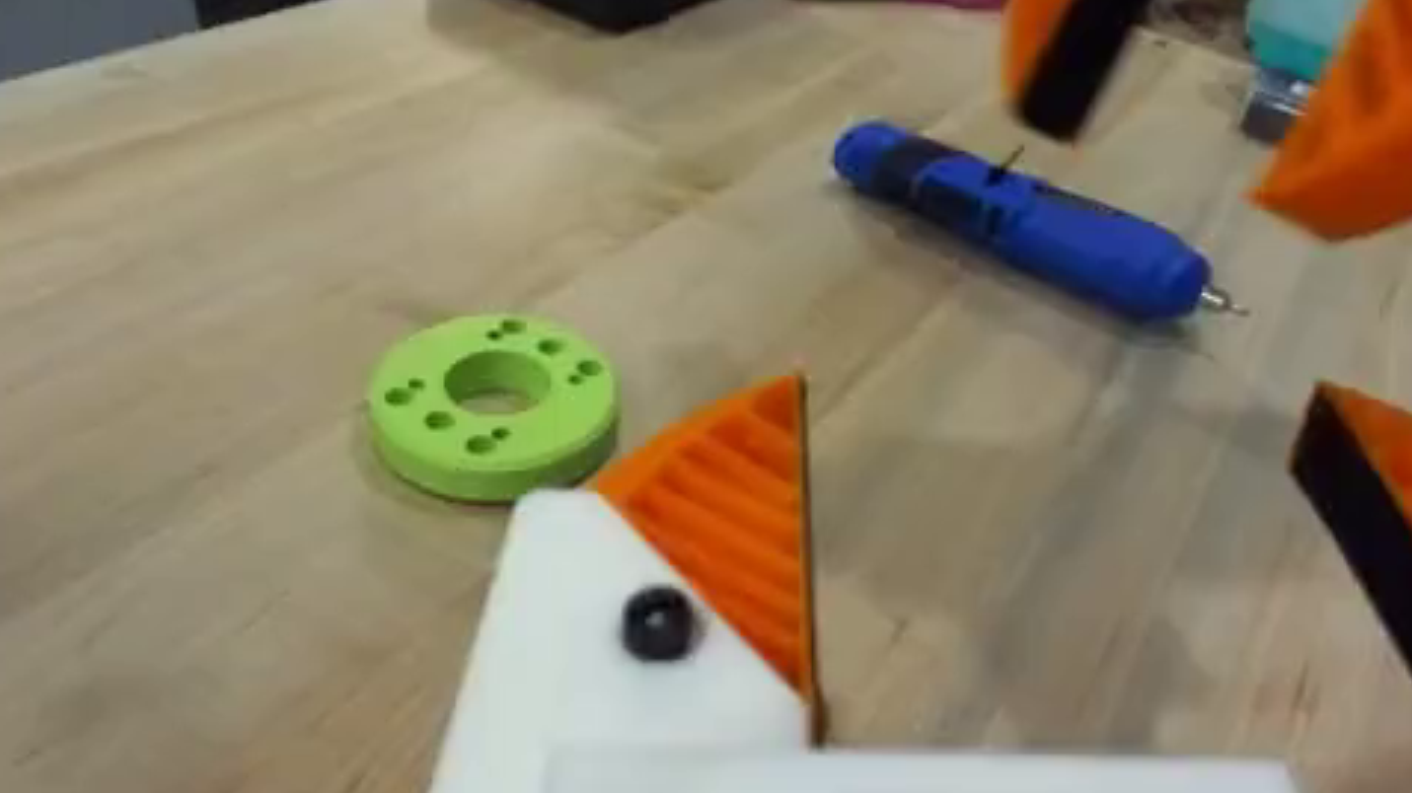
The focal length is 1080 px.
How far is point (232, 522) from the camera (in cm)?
35.1
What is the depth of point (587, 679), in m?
0.122
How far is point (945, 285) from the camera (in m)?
0.541
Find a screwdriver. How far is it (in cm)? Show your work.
Position in the image: (1028, 217)
Endpoints: (836, 150), (1229, 307)
Apparent size = √((1229 − 836)² + (307 − 150)²) = 423 px
True size ≈ 22.4 cm
Depth = focal length × true size / apparent size = 1080 × 22.4 / 423 = 57.2 cm
